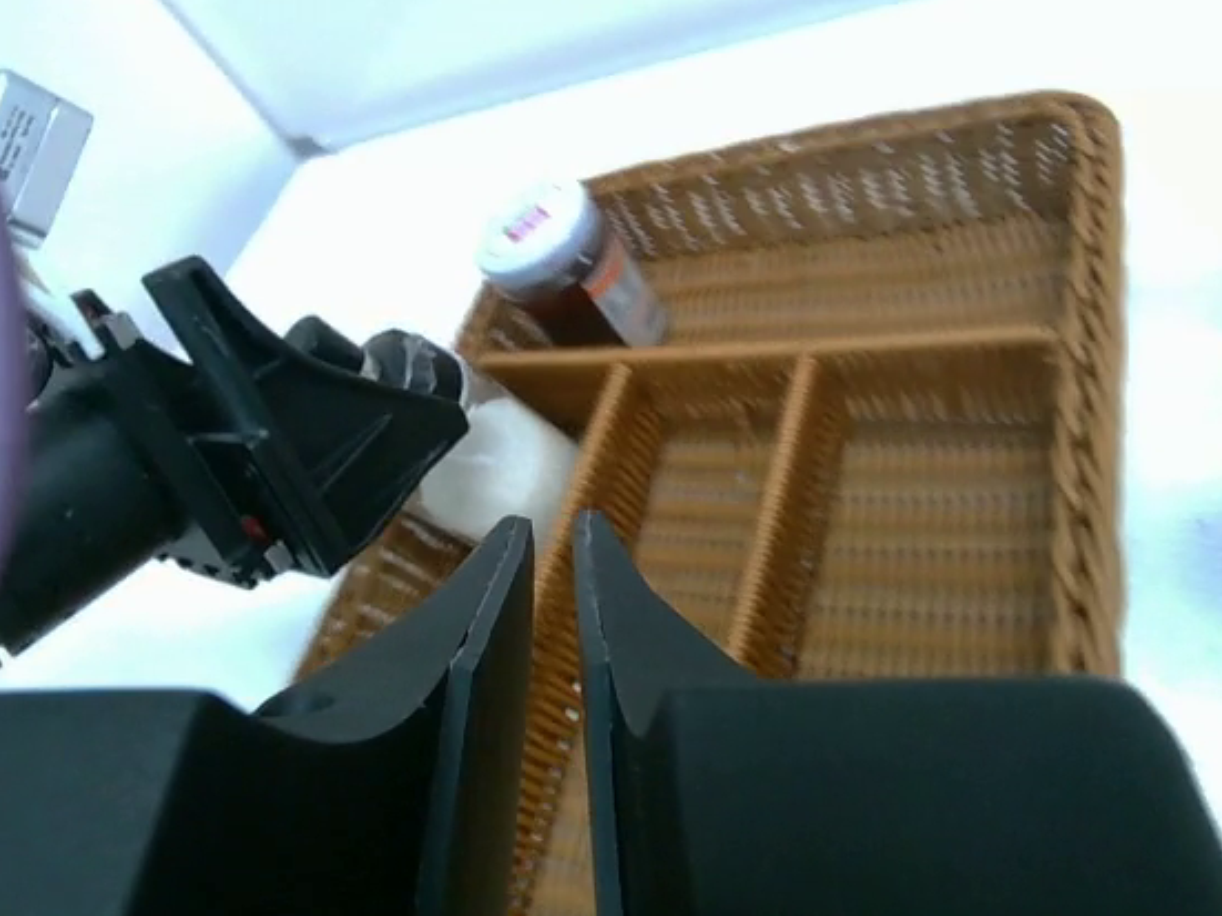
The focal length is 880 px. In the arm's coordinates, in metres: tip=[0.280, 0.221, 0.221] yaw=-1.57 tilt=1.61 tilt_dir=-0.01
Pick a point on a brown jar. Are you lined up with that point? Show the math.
Brown jar: at (551, 256)
Going straight down, the gripper lands at: (862, 840)
Error right in the picture ≈ -0.062 m
Error up in the picture ≈ 0.226 m
Picture right, in the arm's axes = (cos(yaw), sin(yaw)) = (cos(-1.57), sin(-1.57)) = (0.001, -1.000)
Picture up, in the arm's axes = (-sin(yaw), cos(yaw)) = (1.000, 0.001)
Move = error right * picture right + error up * picture up = -0.062 * (0.001, -1.000) + 0.226 * (1.000, 0.001) = (0.226, 0.062) m
Goal = tip + move = (0.280, 0.221) + (0.226, 0.062) = (0.506, 0.283) m
Distance to move = sqrt(0.226^2 + 0.062^2) = 0.234 m
Lined up (within 0.02 m)? 0.234 >= 0.02, so no
